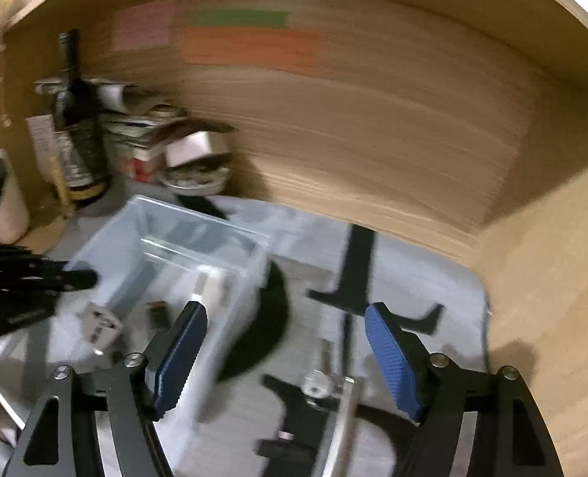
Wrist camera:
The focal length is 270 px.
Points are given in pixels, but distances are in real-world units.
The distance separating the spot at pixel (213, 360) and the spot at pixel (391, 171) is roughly 334 millimetres.
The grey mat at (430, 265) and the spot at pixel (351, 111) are 238 millimetres apart.
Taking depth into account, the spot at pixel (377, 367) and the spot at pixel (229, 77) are 420 millimetres apart.
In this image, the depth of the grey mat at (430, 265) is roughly 337 millimetres.
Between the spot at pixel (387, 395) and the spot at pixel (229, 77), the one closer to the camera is the spot at pixel (387, 395).
